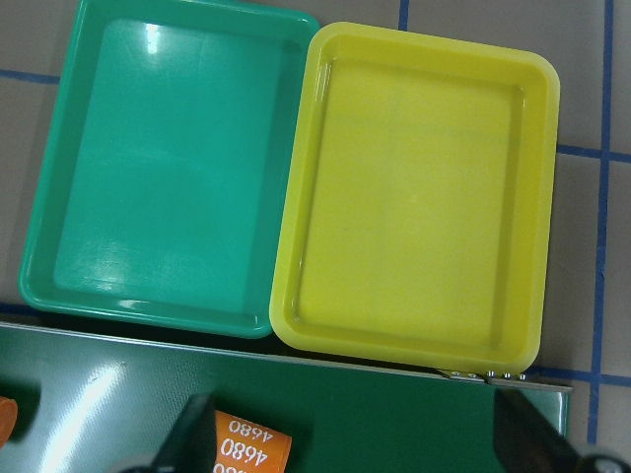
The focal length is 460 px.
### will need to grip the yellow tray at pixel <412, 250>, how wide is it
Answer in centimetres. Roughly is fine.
26 cm.

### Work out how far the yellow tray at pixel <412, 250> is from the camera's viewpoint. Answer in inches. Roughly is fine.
19 in.

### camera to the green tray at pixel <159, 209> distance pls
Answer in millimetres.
464 mm.

